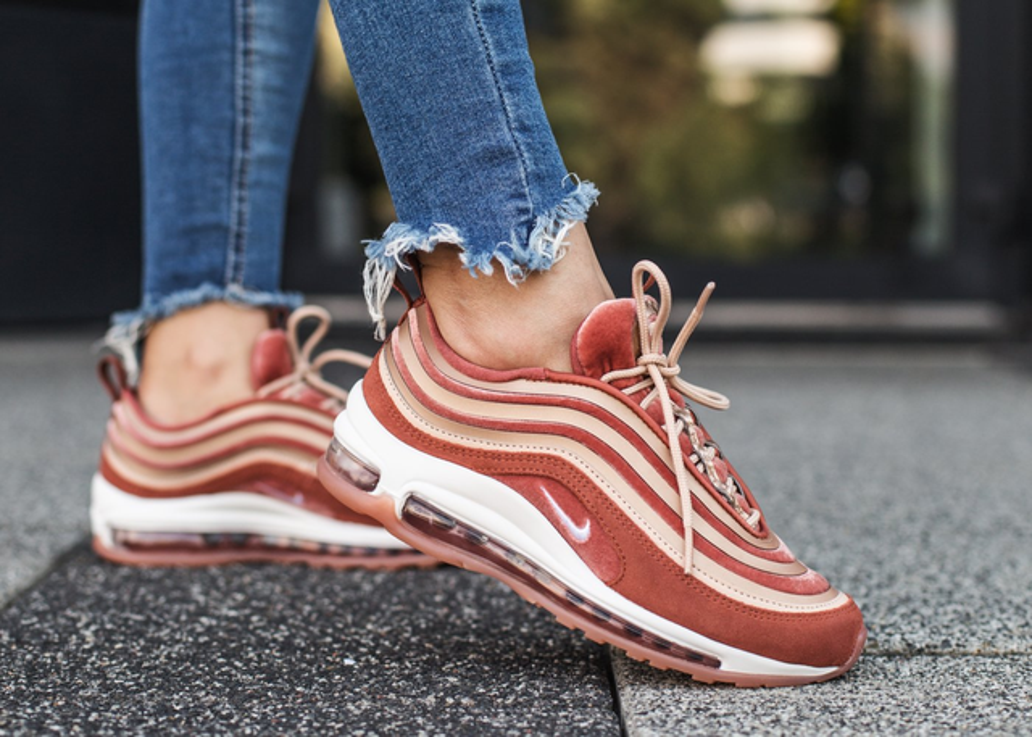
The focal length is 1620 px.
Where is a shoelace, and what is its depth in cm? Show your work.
Position in the image: (669, 381)
Opposite edges: (644, 262), (689, 571)
Size in the image = sqrt((689 - 644)**2 + (571 - 262)**2) = 312 px
Real size ~ 14.9 cm
Depth = focal length * real size / size in the image = 1620 * 14.9 / 312 = 77.4 cm
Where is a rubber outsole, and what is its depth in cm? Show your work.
Position in the image: (545, 597)
Opposite edges: (318, 471), (840, 674)
Size in the image = sqrt((840 - 318)**2 + (674 - 471)**2) = 560 px
Real size ~ 26.2 cm
Depth = focal length * real size / size in the image = 1620 * 26.2 / 560 = 75.8 cm
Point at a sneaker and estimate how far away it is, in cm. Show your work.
Position in the image: (590, 494)
Opposite edges: (368, 373), (861, 649)
Size in the image = sqrt((861 - 368)**2 + (649 - 373)**2) = 565 px
Real size ~ 26.4 cm
Depth = focal length * real size / size in the image = 1620 * 26.4 / 565 = 75.7 cm
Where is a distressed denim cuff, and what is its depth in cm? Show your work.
Position in the image: (474, 255)
Opposite edges: (363, 276), (586, 220)
Size in the image = sqrt((586 - 363)**2 + (276 - 220)**2) = 230 px
Real size ~ 10.8 cm
Depth = focal length * real size / size in the image = 1620 * 10.8 / 230 = 76.1 cm
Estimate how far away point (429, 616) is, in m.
0.84
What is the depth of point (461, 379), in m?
0.77
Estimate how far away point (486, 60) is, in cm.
75.2
